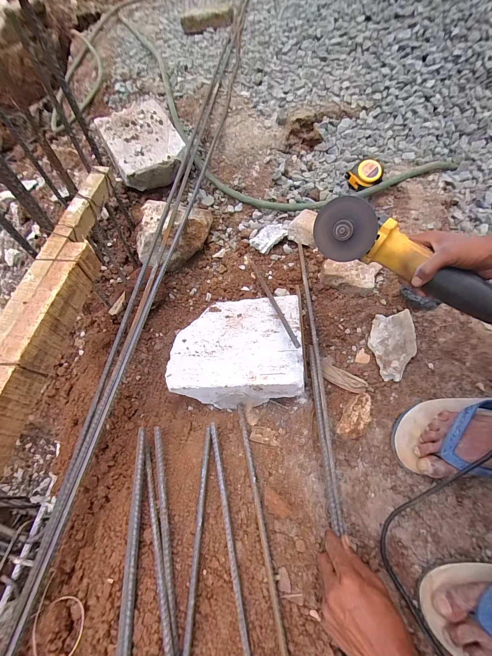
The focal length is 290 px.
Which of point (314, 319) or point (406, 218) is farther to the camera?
point (406, 218)

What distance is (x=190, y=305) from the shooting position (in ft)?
2.31

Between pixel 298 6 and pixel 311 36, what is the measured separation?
0.27 m

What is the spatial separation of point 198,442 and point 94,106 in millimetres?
1398

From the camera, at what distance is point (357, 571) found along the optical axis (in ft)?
1.15

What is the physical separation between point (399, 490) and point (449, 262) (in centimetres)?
35.8

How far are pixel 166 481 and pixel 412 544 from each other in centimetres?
38.1

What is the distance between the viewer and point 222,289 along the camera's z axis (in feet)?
2.29

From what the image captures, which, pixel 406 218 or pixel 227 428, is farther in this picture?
pixel 406 218

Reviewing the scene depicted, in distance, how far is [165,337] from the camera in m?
0.66

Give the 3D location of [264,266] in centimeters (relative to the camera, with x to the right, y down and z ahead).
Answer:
(4.5, -15.2, 71.1)

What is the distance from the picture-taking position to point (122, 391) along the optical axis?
1.949ft

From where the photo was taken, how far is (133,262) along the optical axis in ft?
2.59

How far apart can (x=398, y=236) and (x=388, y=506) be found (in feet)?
1.37

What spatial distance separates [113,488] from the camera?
1.623ft

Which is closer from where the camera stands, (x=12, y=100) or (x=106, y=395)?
(x=106, y=395)

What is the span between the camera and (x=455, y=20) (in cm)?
81.0

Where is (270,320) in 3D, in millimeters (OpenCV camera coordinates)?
(48, -14, 553)

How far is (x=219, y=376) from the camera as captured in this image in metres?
0.50

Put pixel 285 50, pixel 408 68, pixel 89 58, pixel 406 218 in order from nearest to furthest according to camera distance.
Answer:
pixel 406 218 → pixel 408 68 → pixel 285 50 → pixel 89 58

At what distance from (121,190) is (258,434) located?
2.335ft

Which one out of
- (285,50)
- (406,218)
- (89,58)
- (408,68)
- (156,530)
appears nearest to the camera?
(156,530)

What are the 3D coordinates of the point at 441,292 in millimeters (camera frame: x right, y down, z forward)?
(283, -51, 418)
